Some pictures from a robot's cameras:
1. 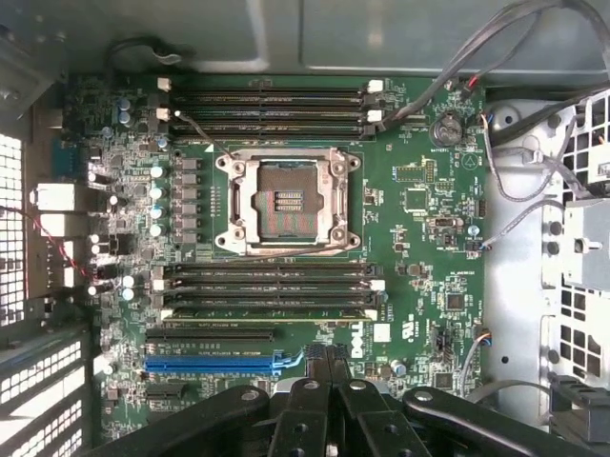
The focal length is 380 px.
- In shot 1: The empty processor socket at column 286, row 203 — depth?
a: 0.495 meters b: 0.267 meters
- b: 0.267 meters
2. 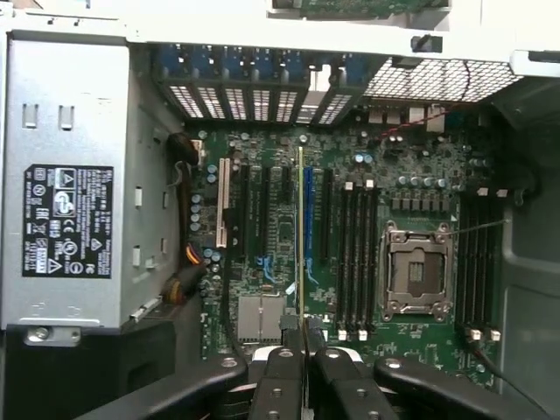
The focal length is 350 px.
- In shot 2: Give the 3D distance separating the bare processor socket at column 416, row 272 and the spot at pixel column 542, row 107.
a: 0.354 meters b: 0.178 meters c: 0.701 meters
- b: 0.178 meters
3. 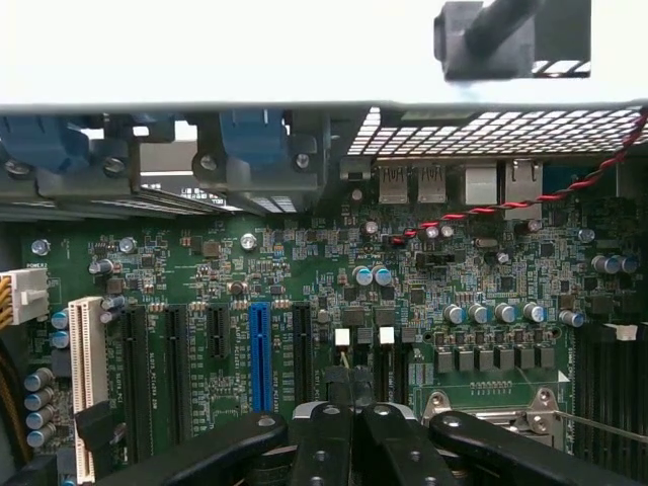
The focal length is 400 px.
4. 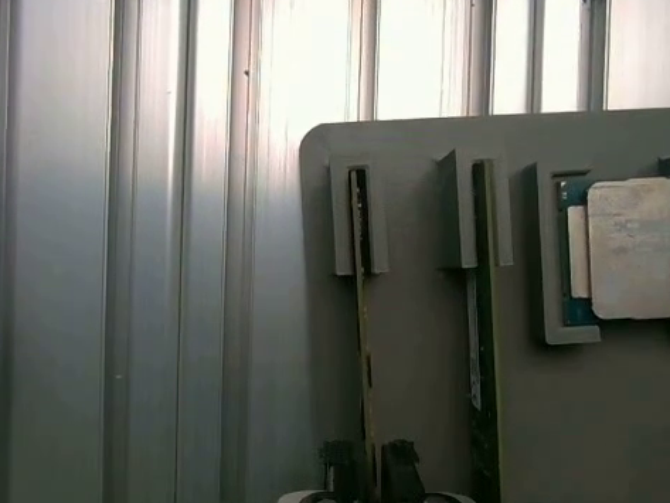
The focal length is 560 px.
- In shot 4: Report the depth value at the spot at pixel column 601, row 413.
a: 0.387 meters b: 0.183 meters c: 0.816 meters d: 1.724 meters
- b: 0.183 meters
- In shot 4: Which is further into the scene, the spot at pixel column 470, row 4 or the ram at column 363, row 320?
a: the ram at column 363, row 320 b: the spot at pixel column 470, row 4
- b: the spot at pixel column 470, row 4
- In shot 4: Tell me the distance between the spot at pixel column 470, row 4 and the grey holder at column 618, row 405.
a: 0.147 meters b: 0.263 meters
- a: 0.147 meters
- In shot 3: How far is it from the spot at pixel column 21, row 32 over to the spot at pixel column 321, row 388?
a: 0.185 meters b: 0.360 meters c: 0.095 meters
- a: 0.185 meters
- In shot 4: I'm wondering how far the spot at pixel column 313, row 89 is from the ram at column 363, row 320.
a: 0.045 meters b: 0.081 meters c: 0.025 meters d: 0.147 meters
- b: 0.081 meters
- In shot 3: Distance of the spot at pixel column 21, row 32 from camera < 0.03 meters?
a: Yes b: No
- b: No
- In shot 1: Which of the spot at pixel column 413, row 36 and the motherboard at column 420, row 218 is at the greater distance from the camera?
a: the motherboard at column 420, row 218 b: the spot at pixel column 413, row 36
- a: the motherboard at column 420, row 218
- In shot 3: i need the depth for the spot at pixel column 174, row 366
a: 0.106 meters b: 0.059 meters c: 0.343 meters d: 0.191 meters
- d: 0.191 meters
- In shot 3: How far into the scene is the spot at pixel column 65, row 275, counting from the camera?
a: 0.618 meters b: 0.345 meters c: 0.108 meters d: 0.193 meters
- d: 0.193 meters
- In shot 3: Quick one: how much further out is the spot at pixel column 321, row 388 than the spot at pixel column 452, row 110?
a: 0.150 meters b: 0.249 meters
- a: 0.150 meters
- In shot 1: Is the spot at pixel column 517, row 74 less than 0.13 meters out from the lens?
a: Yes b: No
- b: No
